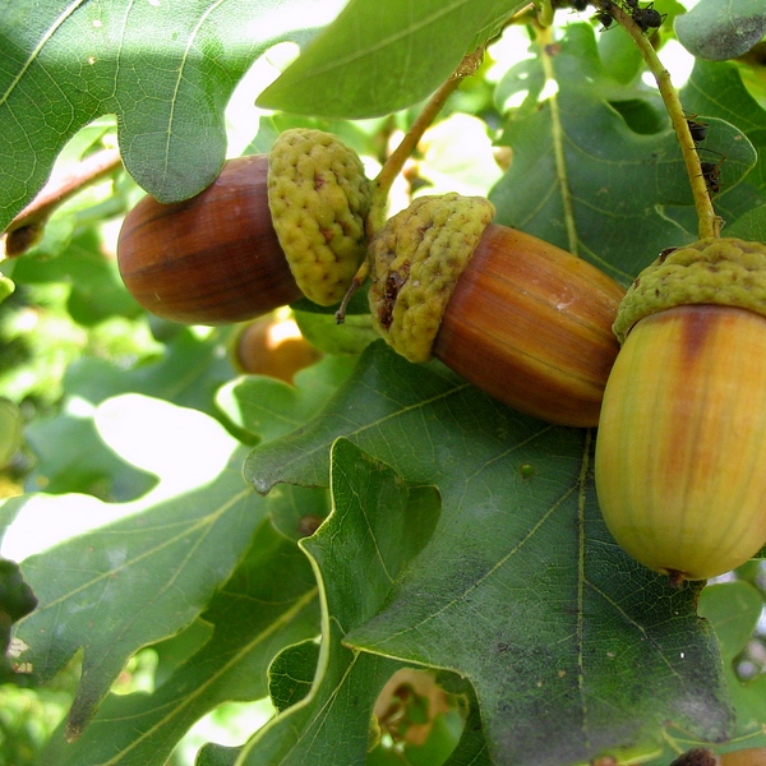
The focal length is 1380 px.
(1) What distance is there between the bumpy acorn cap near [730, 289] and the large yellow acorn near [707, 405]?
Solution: 0.5 inches
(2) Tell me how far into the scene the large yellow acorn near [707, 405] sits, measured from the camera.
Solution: 4.7 inches
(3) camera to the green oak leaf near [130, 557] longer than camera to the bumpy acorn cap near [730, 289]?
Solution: Yes
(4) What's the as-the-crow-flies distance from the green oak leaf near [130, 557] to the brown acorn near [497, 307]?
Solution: 2.4 inches
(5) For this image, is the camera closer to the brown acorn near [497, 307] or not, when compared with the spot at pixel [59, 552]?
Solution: Yes
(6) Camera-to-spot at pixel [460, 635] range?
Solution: 5.0 inches
